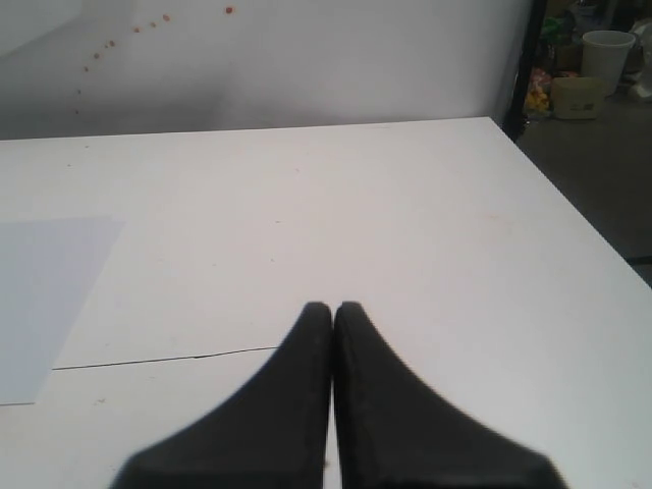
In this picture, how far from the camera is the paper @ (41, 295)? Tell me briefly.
It's roughly 40.4cm from the lens.
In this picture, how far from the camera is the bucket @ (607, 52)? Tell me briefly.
It's roughly 277.2cm from the lens.
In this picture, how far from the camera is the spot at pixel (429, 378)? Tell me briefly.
It's roughly 33.1cm from the lens.
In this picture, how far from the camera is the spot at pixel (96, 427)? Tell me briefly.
It's roughly 30.4cm from the lens.
